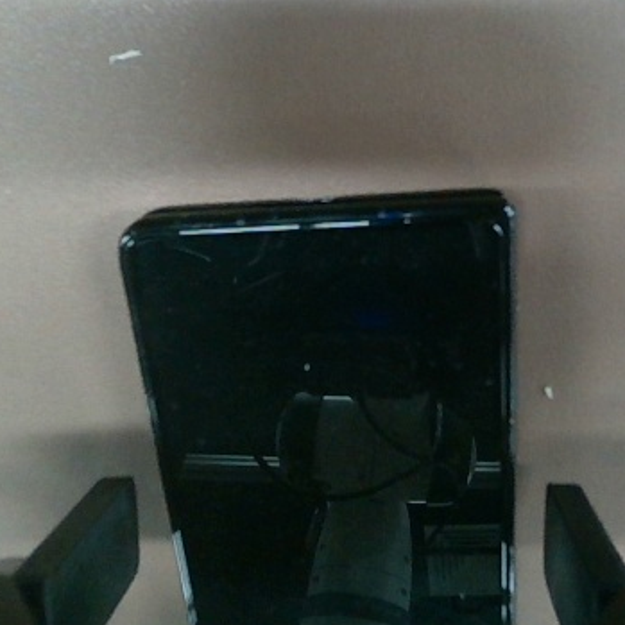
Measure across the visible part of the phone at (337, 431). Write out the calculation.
Actual size ≈ 7.0 cm
Edges: (154, 431), (511, 431)
Apparent size = 511 - 154 = 357 px
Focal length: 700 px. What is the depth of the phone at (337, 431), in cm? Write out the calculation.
Distance from the camera = focal length × actual size / apparent size = 700 × 7.0 / 357 = 13.7 cm
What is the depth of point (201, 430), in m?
0.135
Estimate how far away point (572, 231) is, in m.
0.132
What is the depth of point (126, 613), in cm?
16.3
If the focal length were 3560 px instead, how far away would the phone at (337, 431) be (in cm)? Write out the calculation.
Distance from the camera = focal length × actual size / apparent size = 3560 × 7.0 / 357 = 69.8 cm
